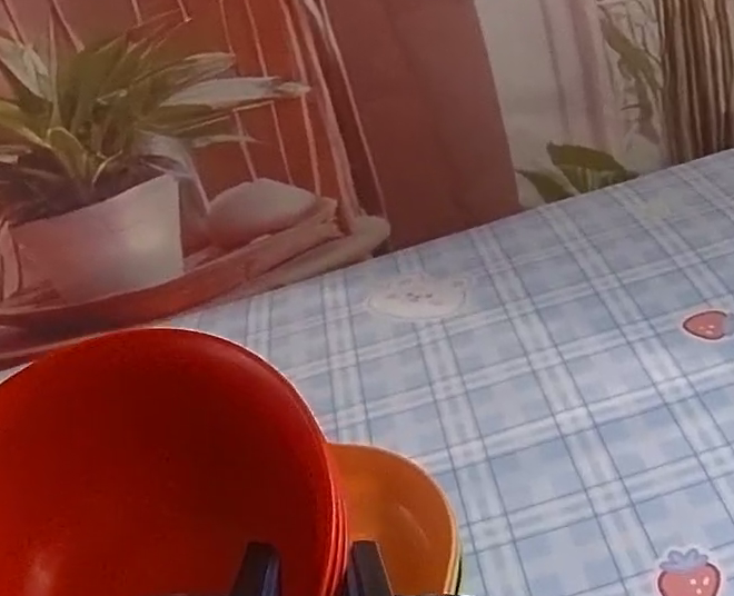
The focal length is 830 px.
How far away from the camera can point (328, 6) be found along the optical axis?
1.914 feet

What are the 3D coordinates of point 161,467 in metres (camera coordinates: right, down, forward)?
(-0.046, 0.038, 0.179)

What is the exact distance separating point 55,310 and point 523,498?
0.47m

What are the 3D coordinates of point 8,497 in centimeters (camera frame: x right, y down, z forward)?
(-8.4, 4.6, 17.9)

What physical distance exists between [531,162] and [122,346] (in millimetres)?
544

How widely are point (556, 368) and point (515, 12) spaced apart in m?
0.32

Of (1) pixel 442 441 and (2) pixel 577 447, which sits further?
(1) pixel 442 441

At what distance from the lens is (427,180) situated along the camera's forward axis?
67.4cm

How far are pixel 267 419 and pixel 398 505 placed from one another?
16.8cm

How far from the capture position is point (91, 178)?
0.62 m

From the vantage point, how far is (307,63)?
606 millimetres

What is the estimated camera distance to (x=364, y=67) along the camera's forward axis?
2.021 feet

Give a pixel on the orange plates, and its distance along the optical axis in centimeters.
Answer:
(395,514), 31.5 centimeters

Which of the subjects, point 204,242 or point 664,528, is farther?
point 204,242

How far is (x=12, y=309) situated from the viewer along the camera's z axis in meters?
0.67

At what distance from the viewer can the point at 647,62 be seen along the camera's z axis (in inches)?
24.86

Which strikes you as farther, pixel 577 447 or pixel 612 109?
pixel 612 109

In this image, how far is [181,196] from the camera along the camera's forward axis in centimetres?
64.1
